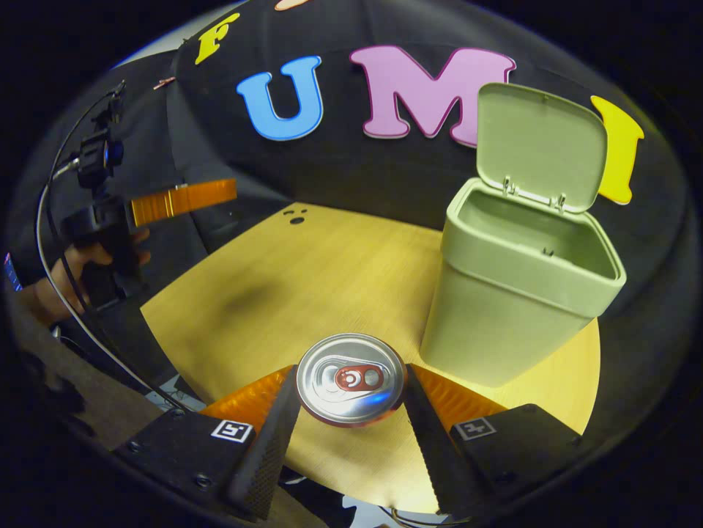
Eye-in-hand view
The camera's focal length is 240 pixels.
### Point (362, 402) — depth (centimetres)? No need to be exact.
11 cm

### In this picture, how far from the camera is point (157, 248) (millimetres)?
728 mm

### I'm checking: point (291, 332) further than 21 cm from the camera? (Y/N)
Y

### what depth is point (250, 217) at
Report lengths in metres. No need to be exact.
0.93 m

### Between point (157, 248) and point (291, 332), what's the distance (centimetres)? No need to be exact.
80 cm

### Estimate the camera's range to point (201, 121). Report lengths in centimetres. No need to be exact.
59 cm

